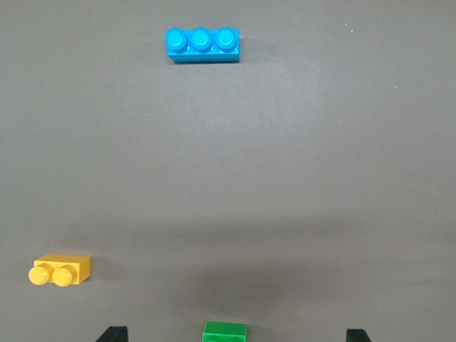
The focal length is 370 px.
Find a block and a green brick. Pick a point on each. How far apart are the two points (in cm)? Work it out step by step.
Block: at (200, 45), depth ≈ 46.1 cm
Green brick: at (222, 337), depth ≈ 53.1 cm
Gap across the image ≈ 39.5 cm
Depth gap = 53.1 - 46.1 = 7.0 cm
Total distance = sqrt(gap across the image^2 + depth gap^2) = sqrt(39.5^2 + 7.0^2) = 40.1 cm
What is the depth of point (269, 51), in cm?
51.5
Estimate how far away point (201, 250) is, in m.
0.550
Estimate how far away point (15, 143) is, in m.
0.519
